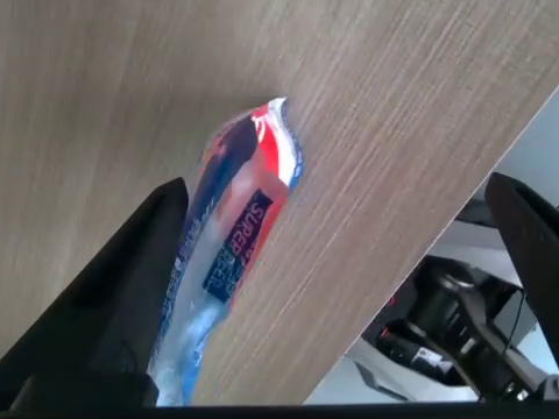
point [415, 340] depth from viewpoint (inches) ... 37.3
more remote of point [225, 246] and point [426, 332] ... point [426, 332]
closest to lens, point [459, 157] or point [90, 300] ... point [90, 300]
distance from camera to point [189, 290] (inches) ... 5.8
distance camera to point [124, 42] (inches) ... 10.0
